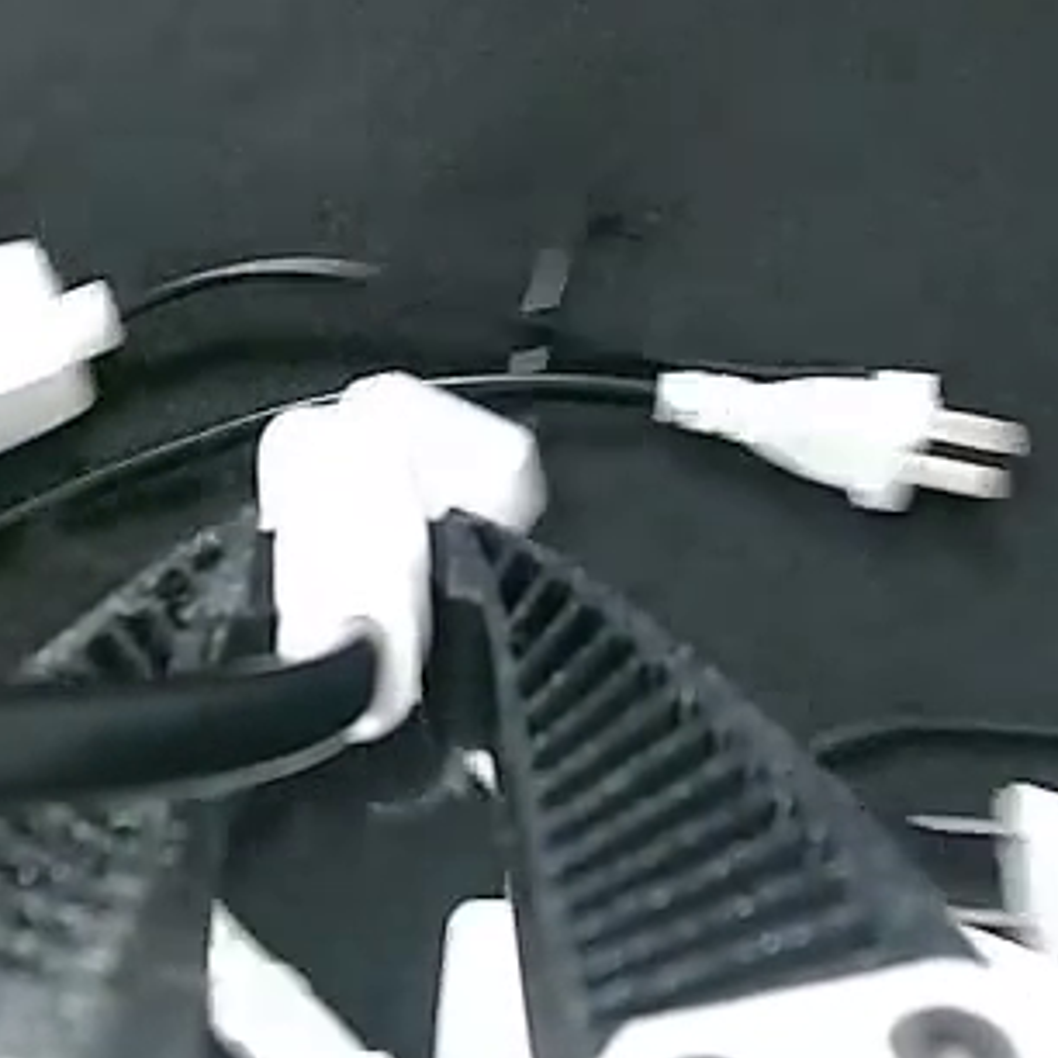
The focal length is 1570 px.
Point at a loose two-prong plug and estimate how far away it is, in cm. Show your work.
Location: (841, 430)
Edge pixels: (720, 440), (1025, 440)
Size in pixels = 1025 - 720 = 305 px
Physical size ≈ 5.2 cm
Distance = focal length · physical size / size in pixels = 1570 · 5.2 / 305 = 26.8 cm
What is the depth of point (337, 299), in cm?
27.4
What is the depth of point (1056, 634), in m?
0.246
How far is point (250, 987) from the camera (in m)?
0.207
